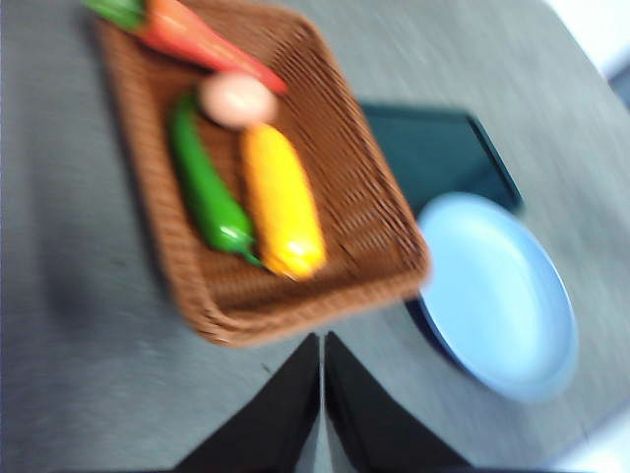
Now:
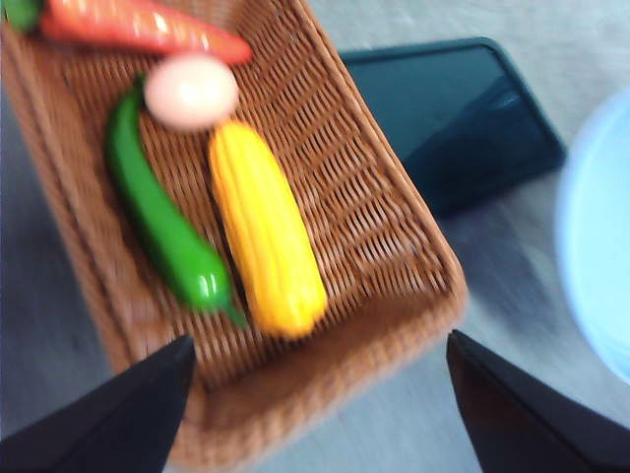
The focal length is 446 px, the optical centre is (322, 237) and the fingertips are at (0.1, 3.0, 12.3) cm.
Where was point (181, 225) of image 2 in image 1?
[219, 186]
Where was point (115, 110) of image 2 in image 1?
[177, 105]
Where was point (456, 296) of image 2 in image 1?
[424, 268]
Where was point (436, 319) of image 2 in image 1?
[406, 280]
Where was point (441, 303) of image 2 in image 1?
[411, 272]
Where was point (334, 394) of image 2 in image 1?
[326, 311]
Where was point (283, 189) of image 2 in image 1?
[299, 176]
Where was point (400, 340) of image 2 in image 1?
[376, 290]
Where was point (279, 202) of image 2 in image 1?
[294, 183]
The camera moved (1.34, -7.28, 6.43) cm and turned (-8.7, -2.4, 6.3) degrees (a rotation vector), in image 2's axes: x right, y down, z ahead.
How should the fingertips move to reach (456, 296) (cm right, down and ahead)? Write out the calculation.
Match in image 1: (424, 268)
Lens distortion: small
Without the rotation = (424, 268) rotated by (8.7, 2.4, -6.3) degrees = (443, 188)
Shift in y = 188 − 296 = -108 px
Pixels from centre = 188 − 237 = -49 px
Depth = (focal length × move down − pixels from centre × move ahead) / shift = (446 × (-7.28) − (-49) × 6.43) / (-108) = (-3246.88 − (-315.07)) / (-108) = -2931.81 / (-108) = 27.1 cm
Right of the camera = (x − centre x) × depth / focal length = (456 − 322) × 27.1 / 446 = 8.1 cm
Down from the camera = (y − centre y) × depth / focal length = (296 − 237) × 27.1 / 446 = 3.6 cm
From the fingertips = (right, down, depth) − fingertips = (8.1, 3.6, 27.1) − (0.1, 3.0, 12.3) = (8.0, 0.6, 14.8) cm
Would the fingertips close on that exact spot? no
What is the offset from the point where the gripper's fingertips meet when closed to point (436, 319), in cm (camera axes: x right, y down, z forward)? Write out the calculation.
Match in image 1: (406, 280)
Lens distortion: small
Without the rotation = (406, 280) rotated by (8.7, 2.4, -6.3) degrees = (426, 202)
Shift in y = 202 − 319 = -117 px
Pixels from centre = 202 − 237 = -35 px
Depth = (focal length × move down − pixels from centre × move ahead) / shift = (446 × (-7.28) − (-35) × 6.43) / (-117) = (-3246.88 − (-225.05)) / (-117) = -3021.83 / (-117) = 25.8 cm
Right of the camera = (x − centre x) × depth / focal length = (436 − 322) × 25.8 / 446 = 6.6 cm
Down from the camera = (y − centre y) × depth / focal length = (319 − 237) × 25.8 / 446 = 4.7 cm
From the fingertips = (right, down, depth) − fingertips = (6.6, 4.7, 25.8) − (0.1, 3.0, 12.3) = (6.5, 1.7, 13.5) cm
Would the fingertips close on that exact spot? no
